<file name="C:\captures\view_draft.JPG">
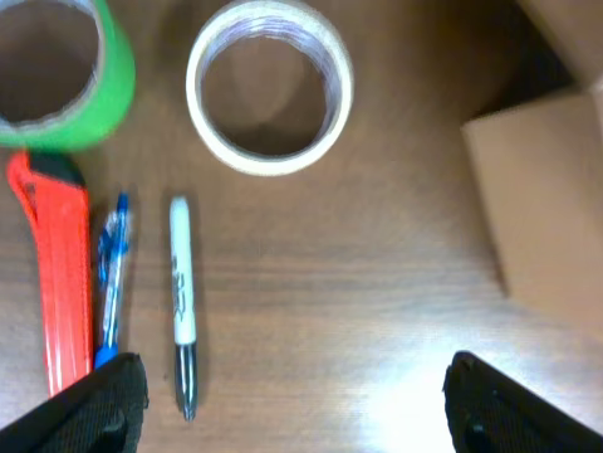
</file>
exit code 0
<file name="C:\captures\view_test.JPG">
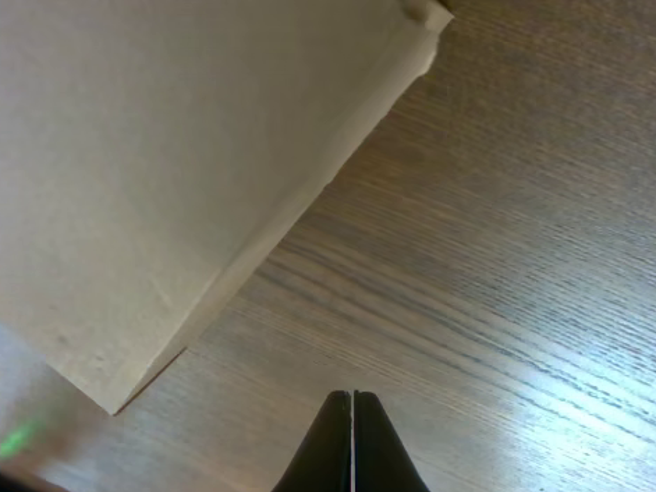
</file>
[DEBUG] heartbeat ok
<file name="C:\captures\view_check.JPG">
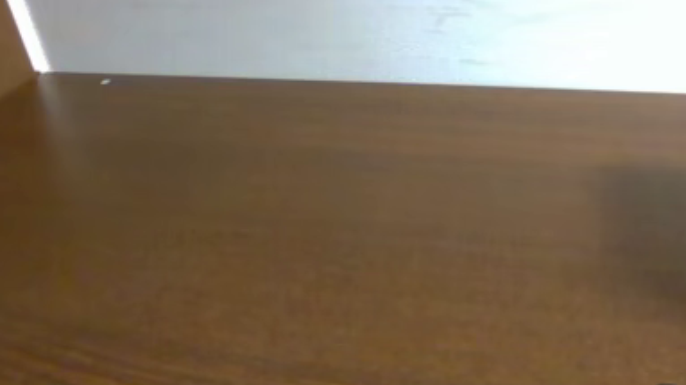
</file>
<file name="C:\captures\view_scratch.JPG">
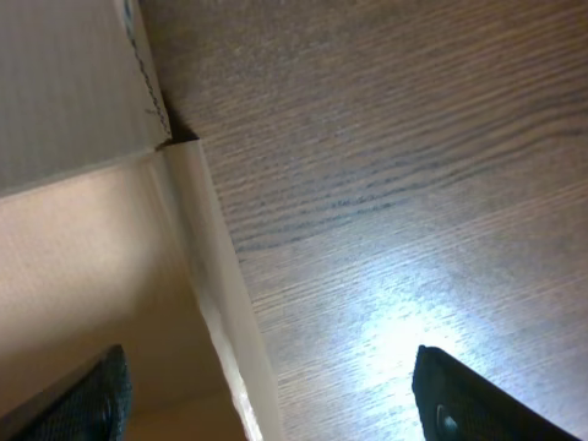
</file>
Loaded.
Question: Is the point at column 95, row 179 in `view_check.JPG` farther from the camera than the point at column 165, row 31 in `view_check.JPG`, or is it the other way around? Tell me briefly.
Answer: The point at column 165, row 31 in `view_check.JPG` is the farther one.

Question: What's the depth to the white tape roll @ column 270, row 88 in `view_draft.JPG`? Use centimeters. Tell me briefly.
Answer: 24.6 cm.

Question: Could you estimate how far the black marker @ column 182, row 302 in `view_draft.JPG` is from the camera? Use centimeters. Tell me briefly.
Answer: Looks like 23.8 cm.

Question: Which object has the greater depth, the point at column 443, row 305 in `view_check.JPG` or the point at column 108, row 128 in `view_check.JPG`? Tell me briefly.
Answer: It's the point at column 108, row 128 in `view_check.JPG`.

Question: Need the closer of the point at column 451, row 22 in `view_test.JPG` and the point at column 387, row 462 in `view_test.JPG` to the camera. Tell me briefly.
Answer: the point at column 387, row 462 in `view_test.JPG`

